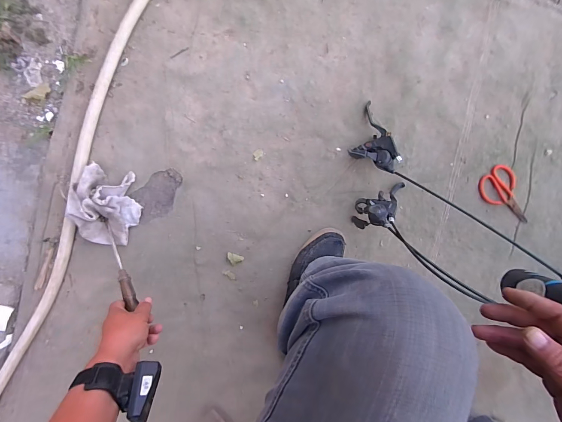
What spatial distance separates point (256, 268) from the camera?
0.655 meters

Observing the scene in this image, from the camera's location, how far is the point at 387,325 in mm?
205

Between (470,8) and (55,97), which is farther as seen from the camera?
(470,8)

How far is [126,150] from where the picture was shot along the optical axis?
1.935ft

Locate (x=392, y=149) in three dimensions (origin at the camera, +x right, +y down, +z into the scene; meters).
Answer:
(0.228, -0.126, 0.604)

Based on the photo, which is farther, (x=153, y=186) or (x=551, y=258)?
(x=551, y=258)

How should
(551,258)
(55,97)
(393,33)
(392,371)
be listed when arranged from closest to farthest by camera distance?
(392,371) < (55,97) < (393,33) < (551,258)

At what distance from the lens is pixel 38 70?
1.870 ft

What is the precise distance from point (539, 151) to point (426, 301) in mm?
738

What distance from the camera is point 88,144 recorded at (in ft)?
1.877

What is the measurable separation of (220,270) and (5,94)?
0.540 m

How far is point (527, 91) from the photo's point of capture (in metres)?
0.694

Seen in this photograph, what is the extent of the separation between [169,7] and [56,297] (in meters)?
0.620

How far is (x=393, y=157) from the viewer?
1.975ft

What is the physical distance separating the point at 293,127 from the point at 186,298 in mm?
435

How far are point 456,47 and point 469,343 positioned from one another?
686 mm

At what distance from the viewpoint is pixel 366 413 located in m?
0.195

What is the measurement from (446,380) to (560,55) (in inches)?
34.40

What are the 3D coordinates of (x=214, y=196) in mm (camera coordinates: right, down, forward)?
(-142, -32, 624)

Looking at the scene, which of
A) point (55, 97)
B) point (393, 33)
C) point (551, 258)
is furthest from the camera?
point (551, 258)

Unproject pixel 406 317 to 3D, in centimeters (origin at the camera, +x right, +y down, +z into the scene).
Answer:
(8.7, 7.4, 20.5)

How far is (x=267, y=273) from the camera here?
656 mm
